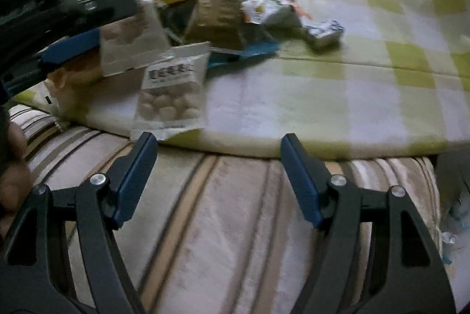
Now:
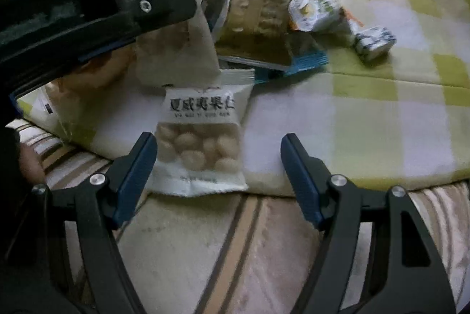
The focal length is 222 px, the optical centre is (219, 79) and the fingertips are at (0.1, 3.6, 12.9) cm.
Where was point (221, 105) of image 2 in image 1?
[183, 70]
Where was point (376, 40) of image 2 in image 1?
[323, 30]
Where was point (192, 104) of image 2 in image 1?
[164, 72]
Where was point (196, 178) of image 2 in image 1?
[169, 126]
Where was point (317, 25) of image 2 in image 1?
[267, 19]
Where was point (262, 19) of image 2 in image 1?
[221, 15]
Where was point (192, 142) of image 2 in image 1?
[165, 101]
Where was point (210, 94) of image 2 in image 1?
[174, 63]
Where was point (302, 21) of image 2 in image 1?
[255, 16]
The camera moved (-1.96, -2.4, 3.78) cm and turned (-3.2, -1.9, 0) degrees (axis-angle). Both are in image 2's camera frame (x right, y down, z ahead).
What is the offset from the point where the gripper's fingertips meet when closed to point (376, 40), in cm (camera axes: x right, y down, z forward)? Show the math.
Match in image 1: (323, 30)
Lens distortion: too large to triangulate
Depth by eye ≈ 13.6 cm
Right of the camera ≈ 12.0 cm
Down from the camera ≈ -2.9 cm
Offset = (right, down, depth) - fingertips = (12.0, -2.9, 13.6) - (0.1, 3.6, 12.9) = (11.9, -6.5, 0.7) cm
Would closing now pinch that exact spot? no
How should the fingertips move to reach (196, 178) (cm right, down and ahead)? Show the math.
Match in image 1: (169, 126)
Lens distortion: too large to triangulate
Depth by eye ≈ 11.3 cm
Right of the camera ≈ -1.3 cm
Down from the camera ≈ 5.4 cm
Offset = (right, down, depth) - fingertips = (-1.3, 5.4, 11.3) - (0.1, 3.6, 12.9) = (-1.4, 1.8, -1.6) cm
Would closing now pinch that exact spot? maybe
